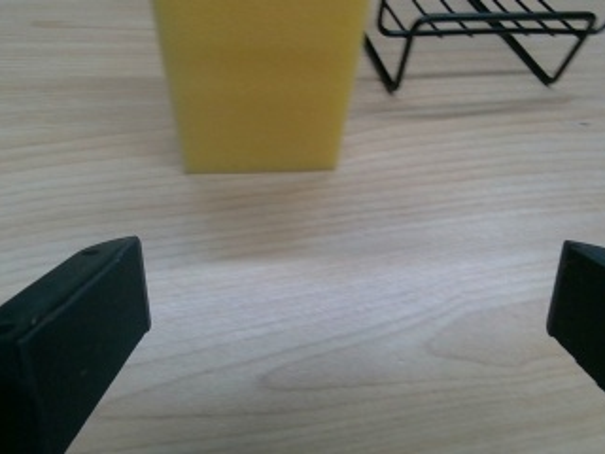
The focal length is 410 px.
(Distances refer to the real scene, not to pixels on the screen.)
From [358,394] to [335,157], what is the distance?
100 mm

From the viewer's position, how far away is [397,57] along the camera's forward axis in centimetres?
25.5

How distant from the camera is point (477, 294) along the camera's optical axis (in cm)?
16.1

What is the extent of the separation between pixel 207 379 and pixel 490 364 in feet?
0.324

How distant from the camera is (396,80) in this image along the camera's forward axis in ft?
0.731

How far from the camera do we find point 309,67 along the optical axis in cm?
14.7

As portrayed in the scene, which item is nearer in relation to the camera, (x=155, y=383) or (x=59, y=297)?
(x=59, y=297)

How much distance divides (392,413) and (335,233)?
2.82 inches

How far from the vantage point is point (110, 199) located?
17.1cm

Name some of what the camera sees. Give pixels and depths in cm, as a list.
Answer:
- sponge [259, 80]: 14.8 cm

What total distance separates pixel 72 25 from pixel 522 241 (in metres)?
0.271

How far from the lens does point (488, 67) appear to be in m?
0.260

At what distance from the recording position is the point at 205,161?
17.8 centimetres

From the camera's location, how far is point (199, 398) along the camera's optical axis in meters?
0.129

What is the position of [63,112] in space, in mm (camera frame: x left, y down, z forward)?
(116, -55, 198)

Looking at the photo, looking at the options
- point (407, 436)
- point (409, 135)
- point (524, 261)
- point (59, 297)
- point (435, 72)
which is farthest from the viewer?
point (435, 72)

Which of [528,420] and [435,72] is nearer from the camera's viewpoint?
[528,420]

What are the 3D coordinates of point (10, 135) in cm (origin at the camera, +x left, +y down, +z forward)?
(13.3, -4.2, 18.6)
